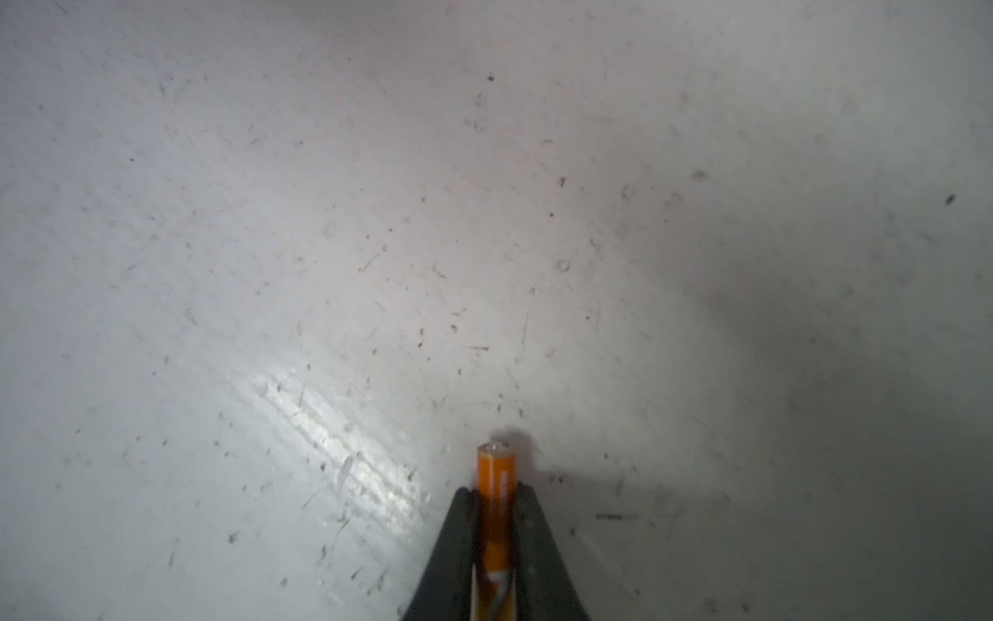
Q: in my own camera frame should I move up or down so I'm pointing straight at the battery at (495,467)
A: up
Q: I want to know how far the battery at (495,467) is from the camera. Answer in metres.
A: 0.089
